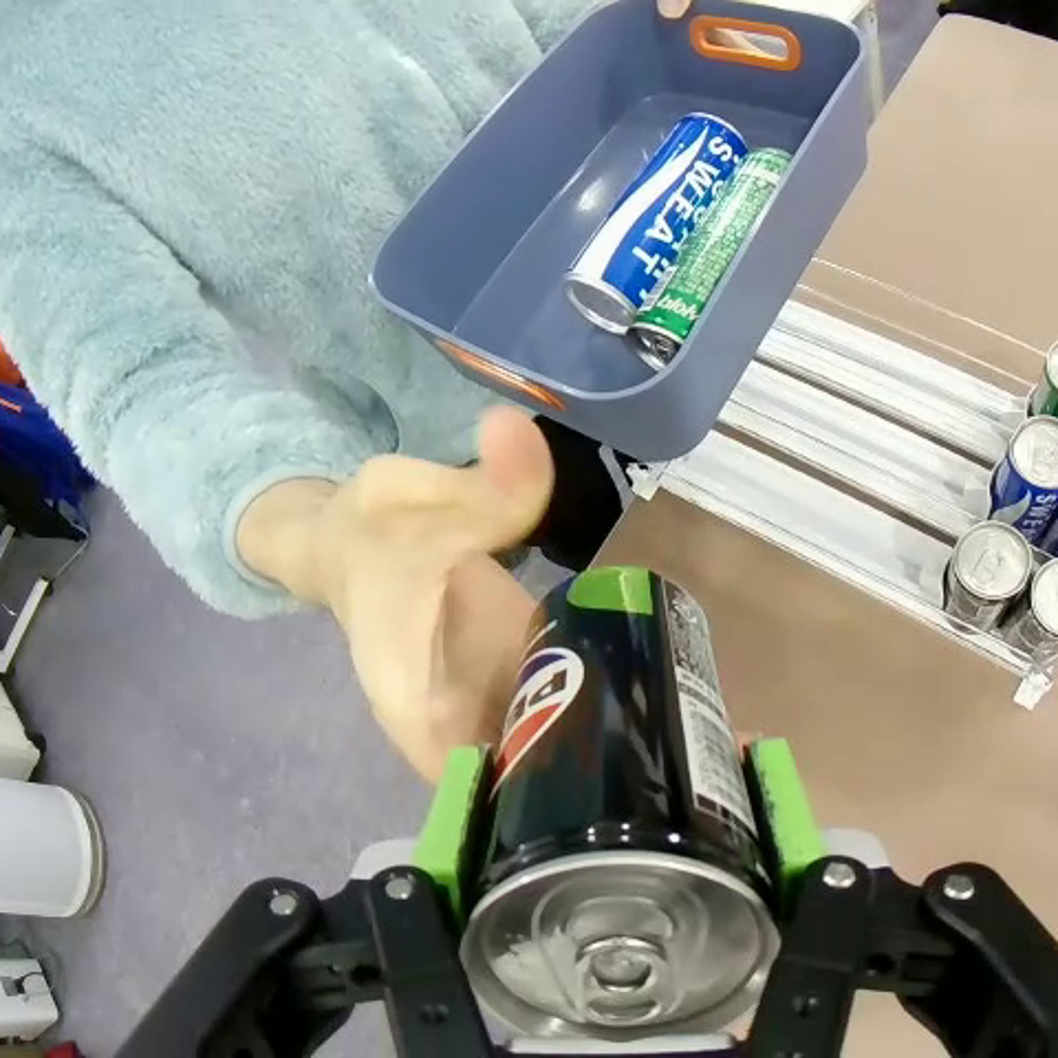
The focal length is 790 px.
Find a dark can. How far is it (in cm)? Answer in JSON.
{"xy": [622, 924], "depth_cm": 10.5}
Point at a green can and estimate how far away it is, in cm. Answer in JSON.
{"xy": [710, 243], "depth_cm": 41.8}
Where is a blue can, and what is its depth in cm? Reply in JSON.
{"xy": [627, 258], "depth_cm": 41.1}
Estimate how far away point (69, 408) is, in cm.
38.3
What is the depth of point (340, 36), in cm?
42.1
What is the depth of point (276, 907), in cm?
9.4
